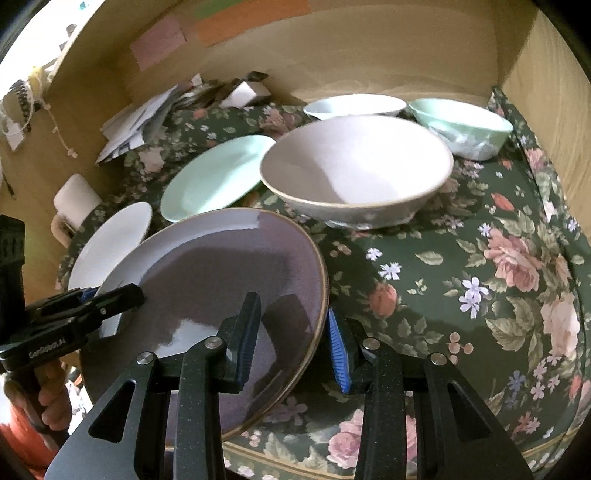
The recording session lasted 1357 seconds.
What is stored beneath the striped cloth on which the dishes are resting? The cloth is not striped but has a floral pattern, and what lies beneath it cannot be seen.
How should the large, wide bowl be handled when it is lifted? It should be grasped securely by its rim and kept level, without excessive force, so that it neither slips nor breaks.
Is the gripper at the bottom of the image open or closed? It is open.
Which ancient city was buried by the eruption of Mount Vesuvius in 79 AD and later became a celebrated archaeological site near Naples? Pompeii.
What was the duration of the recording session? 1357 seconds.
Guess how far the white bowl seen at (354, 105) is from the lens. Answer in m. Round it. 0.31 m.
